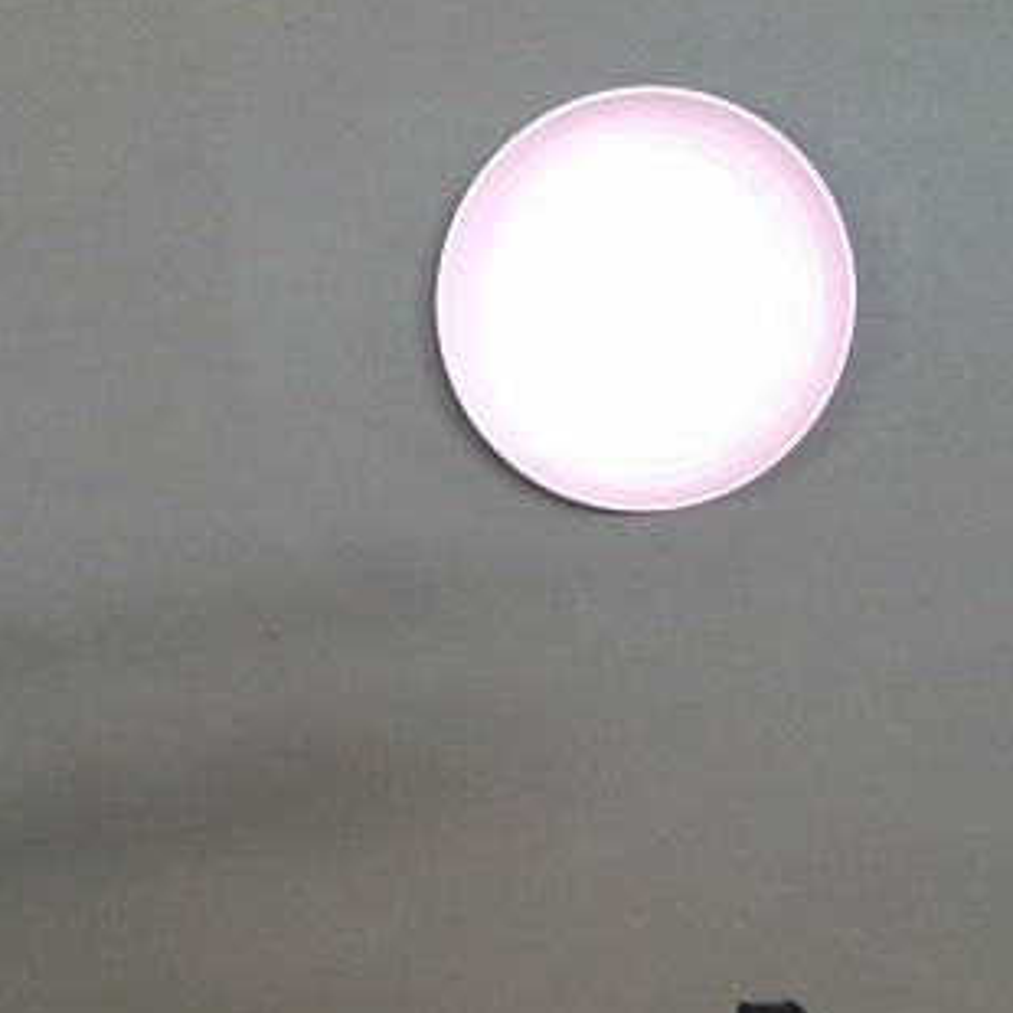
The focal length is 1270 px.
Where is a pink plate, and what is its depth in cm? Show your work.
Location: (648, 266)
Edges: (647, 89), (647, 508)
Size in pixels = 508 - 89 = 419 px
Physical size ≈ 19.6 cm
Distance = focal length * physical size / size in pixels = 1270 * 19.6 / 419 = 59.4 cm
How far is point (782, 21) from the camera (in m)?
0.596
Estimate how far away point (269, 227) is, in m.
0.620
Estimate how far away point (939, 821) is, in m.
0.648
